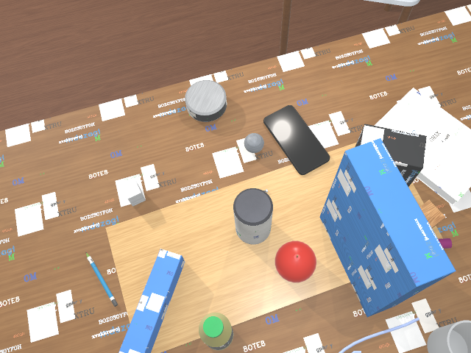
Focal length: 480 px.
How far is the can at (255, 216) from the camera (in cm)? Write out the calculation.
Real size ≈ 6.1 cm
Opposite edges: (234, 216), (271, 216)
Apparent size = 271 − 234 = 37 px
Distance = focal length × real size ÷ apparent size = 480 × 6.1 ÷ 37 = 79.1 cm
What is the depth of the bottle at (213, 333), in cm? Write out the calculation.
Real size ≈ 4.8 cm
Opposite edges: (204, 343), (227, 320)
Apparent size = √((227 − 204)² + (343 − 320)²) = 33 px
Distance = focal length × real size ÷ apparent size = 480 × 4.8 ÷ 33 = 69.8 cm
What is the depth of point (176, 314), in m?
0.85
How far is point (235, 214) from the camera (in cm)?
79.5
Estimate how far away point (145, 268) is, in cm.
88.5
